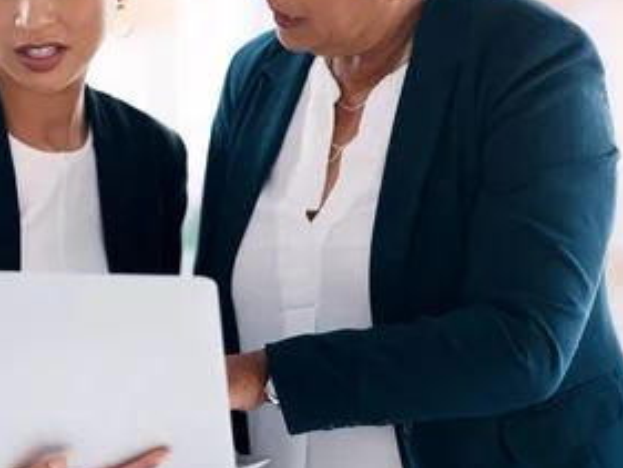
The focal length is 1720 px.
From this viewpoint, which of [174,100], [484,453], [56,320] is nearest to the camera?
[56,320]

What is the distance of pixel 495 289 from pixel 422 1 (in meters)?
0.35

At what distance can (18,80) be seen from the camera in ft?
5.95

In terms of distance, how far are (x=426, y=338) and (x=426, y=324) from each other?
0.02m

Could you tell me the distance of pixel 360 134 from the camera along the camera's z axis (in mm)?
1855

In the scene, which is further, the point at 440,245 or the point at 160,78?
the point at 160,78

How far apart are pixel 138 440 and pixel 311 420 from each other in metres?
0.19

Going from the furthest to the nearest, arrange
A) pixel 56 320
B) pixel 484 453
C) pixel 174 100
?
pixel 174 100 > pixel 484 453 > pixel 56 320

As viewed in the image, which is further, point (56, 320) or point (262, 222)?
point (262, 222)

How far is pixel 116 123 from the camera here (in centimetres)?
191

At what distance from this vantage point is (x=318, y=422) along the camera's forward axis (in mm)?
1676

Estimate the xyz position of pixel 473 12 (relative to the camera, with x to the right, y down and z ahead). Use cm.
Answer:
(17, -24, 181)

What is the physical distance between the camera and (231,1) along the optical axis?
13.6 ft

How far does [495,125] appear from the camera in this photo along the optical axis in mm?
1741

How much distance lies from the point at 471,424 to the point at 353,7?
1.48 feet

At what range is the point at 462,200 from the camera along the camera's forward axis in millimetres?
1763

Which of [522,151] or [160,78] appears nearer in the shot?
[522,151]

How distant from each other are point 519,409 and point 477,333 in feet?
0.47

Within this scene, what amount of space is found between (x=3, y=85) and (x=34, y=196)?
0.14 m

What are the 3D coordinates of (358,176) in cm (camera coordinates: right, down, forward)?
(5, -6, 184)

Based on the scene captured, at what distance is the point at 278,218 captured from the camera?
1.88 metres

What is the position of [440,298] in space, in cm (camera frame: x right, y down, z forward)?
(13, 7, 177)

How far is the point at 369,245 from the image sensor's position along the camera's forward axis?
71.2 inches
